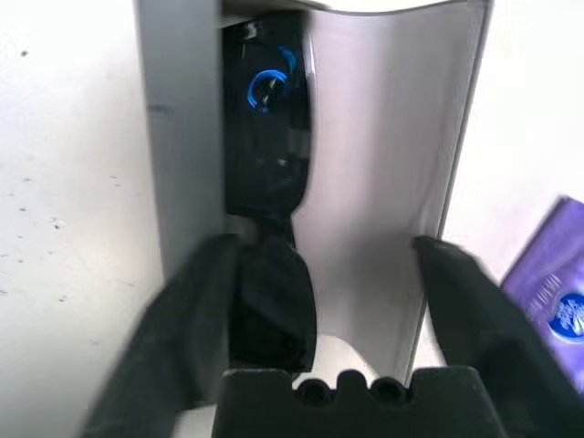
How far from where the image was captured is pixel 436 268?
10.8cm

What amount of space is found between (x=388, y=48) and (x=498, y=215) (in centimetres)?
12.3

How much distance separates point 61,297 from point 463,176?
0.190 meters

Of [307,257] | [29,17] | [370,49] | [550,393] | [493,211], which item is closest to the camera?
[550,393]

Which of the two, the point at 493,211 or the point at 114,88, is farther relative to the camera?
the point at 493,211

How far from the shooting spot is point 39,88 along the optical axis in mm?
108

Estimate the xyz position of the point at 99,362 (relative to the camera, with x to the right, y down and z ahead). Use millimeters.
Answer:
(-79, 61, 149)

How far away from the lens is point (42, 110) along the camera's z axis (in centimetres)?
11.0

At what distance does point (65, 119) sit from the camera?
113 millimetres

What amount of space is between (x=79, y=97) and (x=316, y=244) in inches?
4.26

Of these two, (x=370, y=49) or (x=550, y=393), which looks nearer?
(x=550, y=393)

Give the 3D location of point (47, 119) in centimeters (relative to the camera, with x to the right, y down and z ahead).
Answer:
(-7.6, -3.1, 11.1)

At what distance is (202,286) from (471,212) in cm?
16.3

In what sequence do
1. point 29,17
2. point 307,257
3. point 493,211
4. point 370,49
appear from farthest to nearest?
1. point 493,211
2. point 307,257
3. point 370,49
4. point 29,17

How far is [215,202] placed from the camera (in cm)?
11.6

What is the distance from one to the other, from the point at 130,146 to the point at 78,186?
0.022 meters

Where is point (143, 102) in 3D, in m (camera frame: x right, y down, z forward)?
(-0.049, -0.039, 0.119)

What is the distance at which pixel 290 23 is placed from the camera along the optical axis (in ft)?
0.389

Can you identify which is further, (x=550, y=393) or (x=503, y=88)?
(x=503, y=88)

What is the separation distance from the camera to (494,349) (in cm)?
8.0

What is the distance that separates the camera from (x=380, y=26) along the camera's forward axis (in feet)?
0.454

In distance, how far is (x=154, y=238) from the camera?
138mm

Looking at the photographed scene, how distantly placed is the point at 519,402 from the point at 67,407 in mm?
168
